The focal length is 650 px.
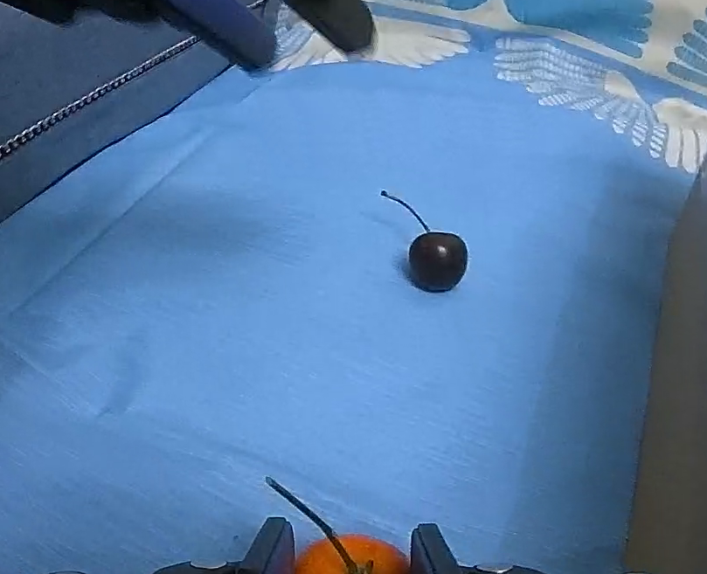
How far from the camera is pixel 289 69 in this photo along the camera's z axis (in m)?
0.482

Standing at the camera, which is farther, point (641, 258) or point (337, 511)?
point (641, 258)

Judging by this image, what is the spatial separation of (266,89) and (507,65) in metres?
0.215

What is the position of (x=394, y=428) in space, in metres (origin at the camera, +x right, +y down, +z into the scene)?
(0.015, 0.051, 0.230)

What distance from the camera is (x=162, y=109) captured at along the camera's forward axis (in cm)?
43.0

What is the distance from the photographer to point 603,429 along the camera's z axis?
0.237m

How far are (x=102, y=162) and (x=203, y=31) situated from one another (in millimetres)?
214

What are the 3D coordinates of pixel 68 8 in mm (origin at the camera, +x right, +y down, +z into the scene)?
(-84, -87, 171)

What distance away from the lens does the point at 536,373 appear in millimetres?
257

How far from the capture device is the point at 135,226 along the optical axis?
12.46 inches

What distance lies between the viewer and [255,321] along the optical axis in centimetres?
26.8

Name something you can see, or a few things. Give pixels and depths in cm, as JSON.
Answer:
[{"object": "blue cloth", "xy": [183, 340], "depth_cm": 25.7}]

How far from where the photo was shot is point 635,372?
263mm

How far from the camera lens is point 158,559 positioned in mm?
181

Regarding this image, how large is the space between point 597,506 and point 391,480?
0.244 feet

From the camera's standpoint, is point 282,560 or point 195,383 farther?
point 195,383

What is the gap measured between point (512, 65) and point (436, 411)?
1.253 ft

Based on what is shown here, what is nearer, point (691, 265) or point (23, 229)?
point (691, 265)
